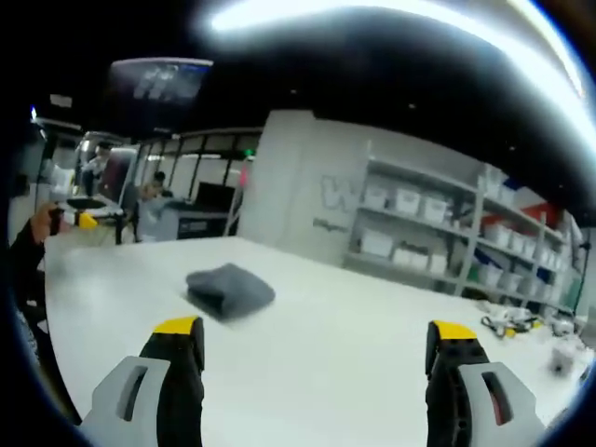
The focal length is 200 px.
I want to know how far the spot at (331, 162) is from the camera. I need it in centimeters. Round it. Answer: The depth is 292 centimeters.
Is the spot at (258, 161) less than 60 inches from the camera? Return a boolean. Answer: False
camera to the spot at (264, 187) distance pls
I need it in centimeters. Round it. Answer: About 302 centimeters.
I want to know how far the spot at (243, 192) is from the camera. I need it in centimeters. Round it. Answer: Its depth is about 306 centimeters.
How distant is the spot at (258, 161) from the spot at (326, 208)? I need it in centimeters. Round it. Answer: 135 centimeters or so.
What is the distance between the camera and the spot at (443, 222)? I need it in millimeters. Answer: 2429 millimeters.
